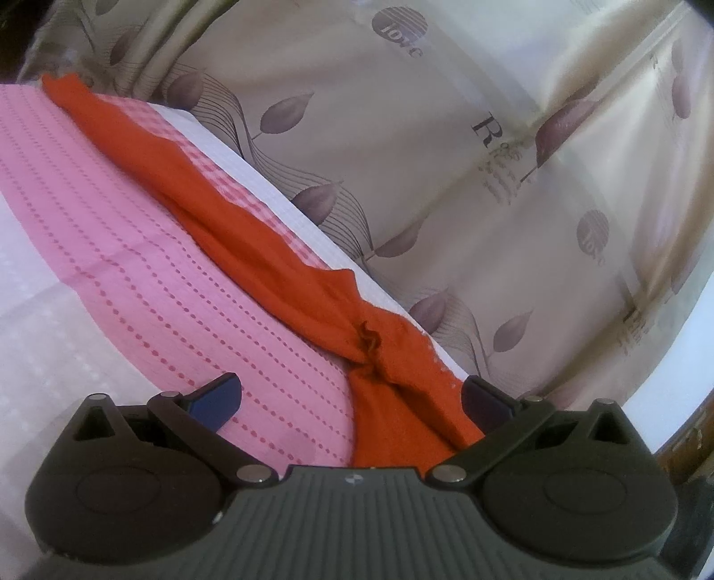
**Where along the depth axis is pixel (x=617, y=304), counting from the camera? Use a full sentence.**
The photo places pixel (x=617, y=304) at a depth of 0.473 metres.

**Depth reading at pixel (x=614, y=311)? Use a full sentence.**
Seen from the camera, pixel (x=614, y=311) lies at a depth of 0.478 metres.

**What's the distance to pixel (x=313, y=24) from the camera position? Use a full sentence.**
The camera is separated from pixel (x=313, y=24) by 0.354 metres.

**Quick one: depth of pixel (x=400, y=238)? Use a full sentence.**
From the lens, pixel (x=400, y=238) is about 0.484 metres away.

